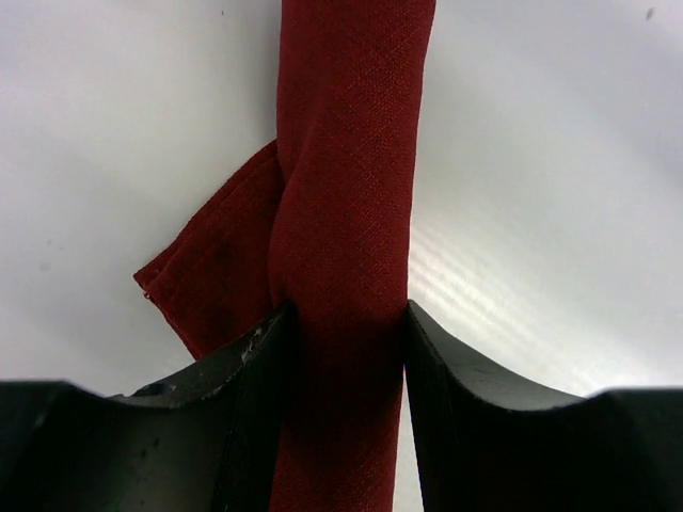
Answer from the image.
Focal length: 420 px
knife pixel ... not found
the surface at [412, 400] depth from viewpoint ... 12.5cm
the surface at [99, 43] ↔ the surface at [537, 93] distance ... 16.6cm
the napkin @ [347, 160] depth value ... 12.5cm
